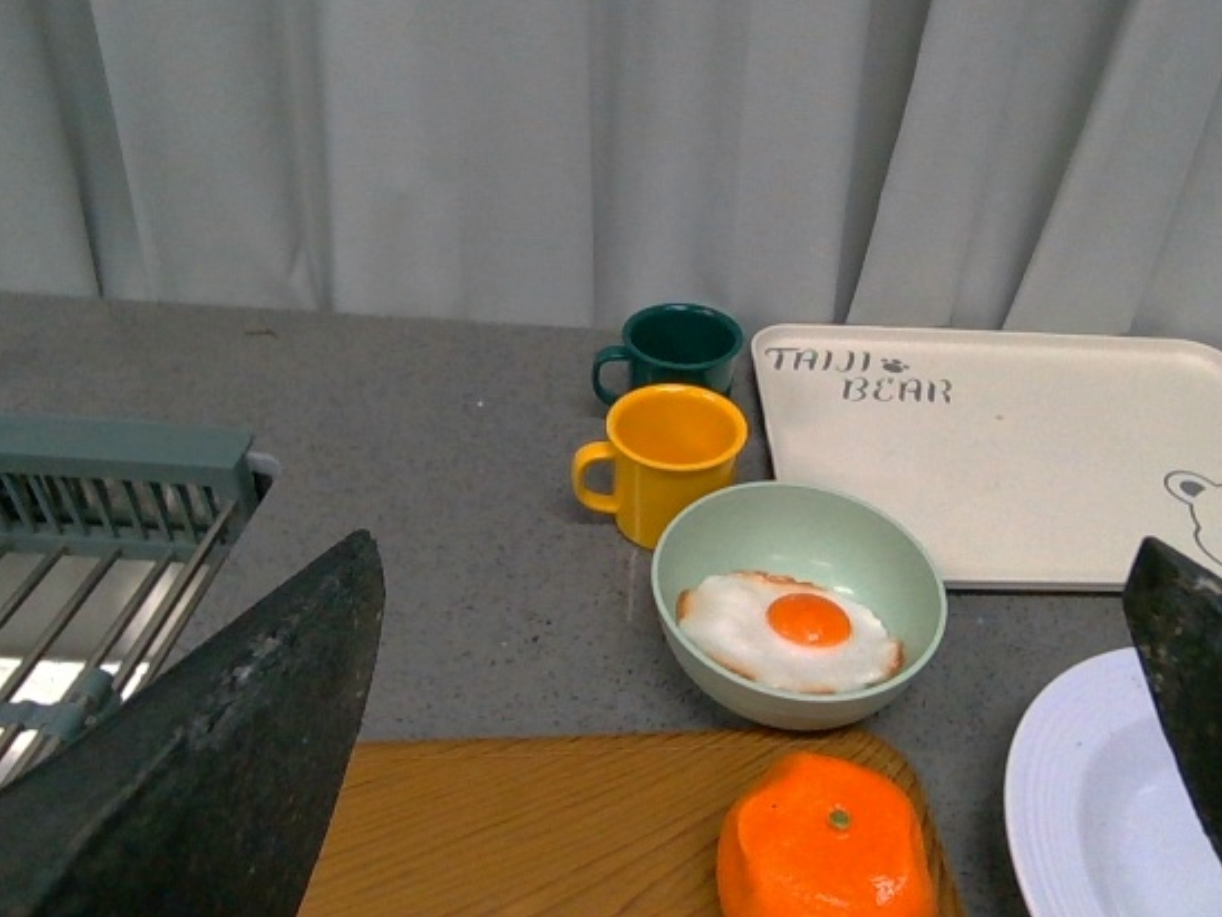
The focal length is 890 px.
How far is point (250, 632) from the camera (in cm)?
7.9
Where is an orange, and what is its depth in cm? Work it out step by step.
Location: (823, 840)
Endpoints: (721, 837), (922, 837)
Size in pixels = 922 - 721 = 201 px
Real size ~ 6.7 cm
Depth = focal length * real size / size in pixels = 890 * 6.7 / 201 = 29.7 cm
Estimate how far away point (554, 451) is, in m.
0.57
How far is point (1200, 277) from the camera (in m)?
0.67
